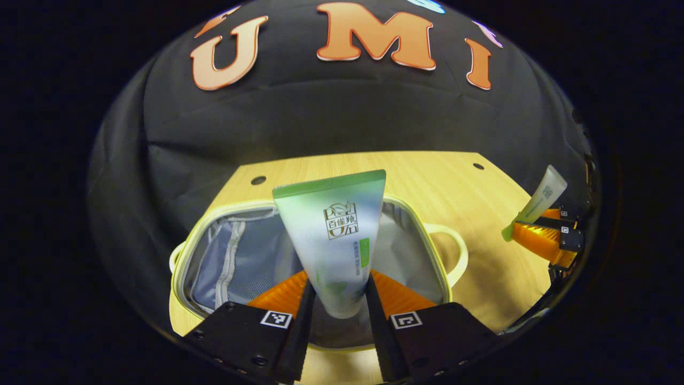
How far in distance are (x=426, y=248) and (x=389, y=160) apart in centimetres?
47.6

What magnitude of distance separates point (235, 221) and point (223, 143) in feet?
1.374

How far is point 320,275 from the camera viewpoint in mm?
96

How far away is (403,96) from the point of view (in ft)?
1.532

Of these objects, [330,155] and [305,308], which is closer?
[305,308]

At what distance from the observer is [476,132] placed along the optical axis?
22.67 inches

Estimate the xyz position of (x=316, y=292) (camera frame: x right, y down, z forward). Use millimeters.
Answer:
(-19, 86, 114)

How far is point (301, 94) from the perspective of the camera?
0.445m

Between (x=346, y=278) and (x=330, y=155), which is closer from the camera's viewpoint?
(x=346, y=278)

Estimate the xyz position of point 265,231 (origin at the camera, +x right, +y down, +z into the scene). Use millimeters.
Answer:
(-159, 86, 329)

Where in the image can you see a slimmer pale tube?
[542, 198]

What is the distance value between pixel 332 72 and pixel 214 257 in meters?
0.644

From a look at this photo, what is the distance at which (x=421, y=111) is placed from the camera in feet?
1.692

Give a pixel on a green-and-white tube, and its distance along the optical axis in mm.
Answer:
[333, 235], 80 mm

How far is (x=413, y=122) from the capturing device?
555mm

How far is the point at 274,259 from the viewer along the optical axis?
27.0 centimetres

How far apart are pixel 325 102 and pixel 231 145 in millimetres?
409

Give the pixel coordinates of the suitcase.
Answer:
(185, 251)

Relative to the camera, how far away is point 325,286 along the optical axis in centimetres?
10.3
